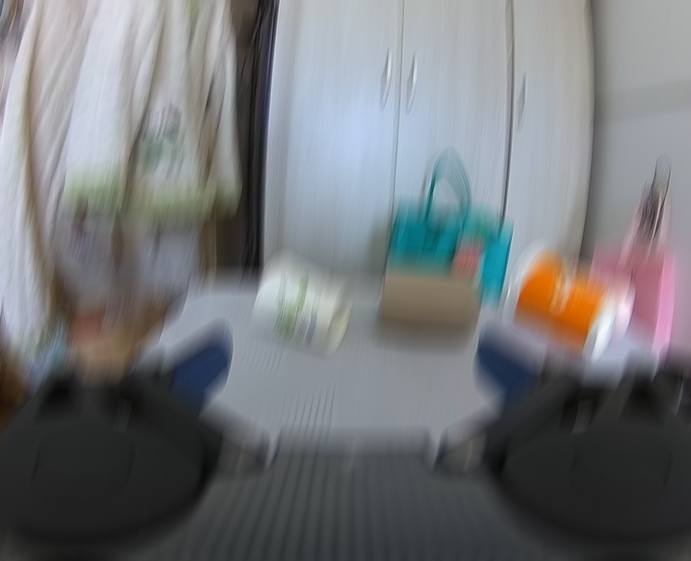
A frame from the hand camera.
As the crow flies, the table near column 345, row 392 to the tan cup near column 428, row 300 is 13.6 cm.
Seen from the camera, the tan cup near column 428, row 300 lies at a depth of 37.6 cm.
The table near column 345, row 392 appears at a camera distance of 29.4 cm.
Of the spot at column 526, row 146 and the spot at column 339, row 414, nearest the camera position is the spot at column 339, row 414.
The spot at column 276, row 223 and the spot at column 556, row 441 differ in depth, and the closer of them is the spot at column 556, row 441.
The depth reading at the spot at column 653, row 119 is 74.0 cm.
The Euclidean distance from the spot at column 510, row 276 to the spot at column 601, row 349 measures 78.2 cm.
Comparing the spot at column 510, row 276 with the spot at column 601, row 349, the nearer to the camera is the spot at column 601, row 349.
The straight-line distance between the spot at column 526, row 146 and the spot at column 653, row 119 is 42.4 cm.
